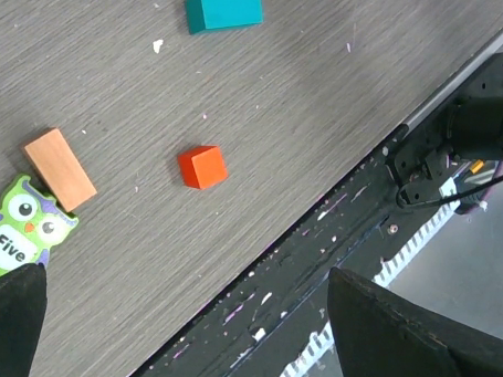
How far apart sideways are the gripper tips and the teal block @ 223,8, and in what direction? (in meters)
Right by 0.024 meters.

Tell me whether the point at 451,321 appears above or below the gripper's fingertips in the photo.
Below.

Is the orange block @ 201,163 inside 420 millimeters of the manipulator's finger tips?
Yes.

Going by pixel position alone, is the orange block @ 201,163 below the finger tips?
No.

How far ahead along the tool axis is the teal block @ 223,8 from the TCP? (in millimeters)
247 millimeters.

